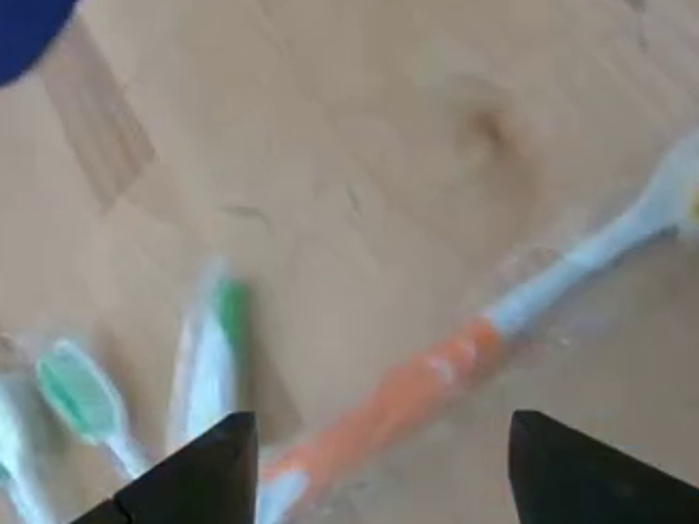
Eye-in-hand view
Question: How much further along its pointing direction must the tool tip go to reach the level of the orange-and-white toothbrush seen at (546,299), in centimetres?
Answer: That'd be 2.1 centimetres.

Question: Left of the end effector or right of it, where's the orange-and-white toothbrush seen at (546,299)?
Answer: Right, that's it.

